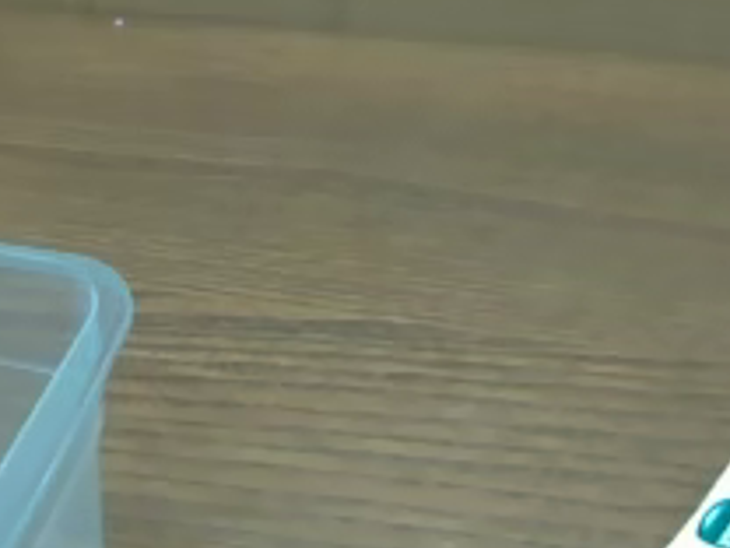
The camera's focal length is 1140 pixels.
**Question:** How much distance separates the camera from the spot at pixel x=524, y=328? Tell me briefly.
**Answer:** Relative to the camera, the spot at pixel x=524, y=328 sits at a depth of 0.418 m.

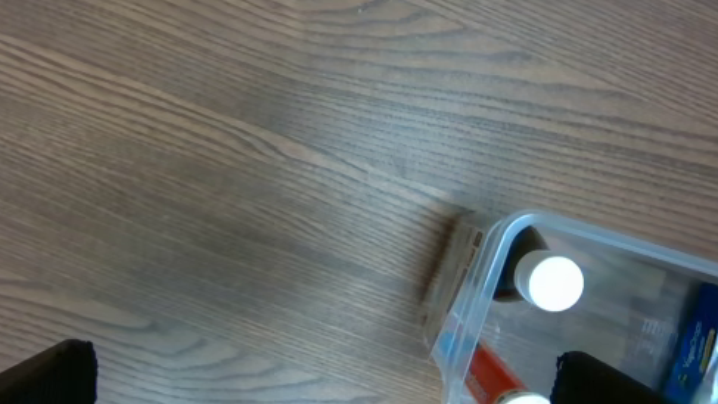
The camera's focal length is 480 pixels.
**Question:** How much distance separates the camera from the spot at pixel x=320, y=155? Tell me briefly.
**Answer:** Relative to the camera, the spot at pixel x=320, y=155 sits at a depth of 0.349 m.

